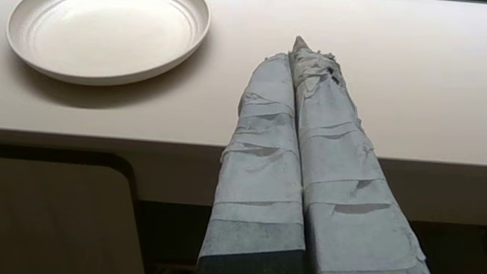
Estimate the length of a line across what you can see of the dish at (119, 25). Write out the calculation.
Physical size ~ 19.3 cm
Edge pixels: (7, 39), (209, 14)
Size in pixels = sqrt((209 - 7)**2 + (39 - 14)**2) = 204 px
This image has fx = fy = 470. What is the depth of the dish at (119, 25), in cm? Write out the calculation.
Depth = focal length * physical size / size in pixels = 470 * 19.3 / 204 = 44.5 cm
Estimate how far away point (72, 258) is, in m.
0.483
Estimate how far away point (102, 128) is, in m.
0.394
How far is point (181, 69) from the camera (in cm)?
45.4
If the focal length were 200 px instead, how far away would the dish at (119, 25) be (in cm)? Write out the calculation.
Depth = focal length * physical size / size in pixels = 200 * 19.3 / 204 = 18.9 cm
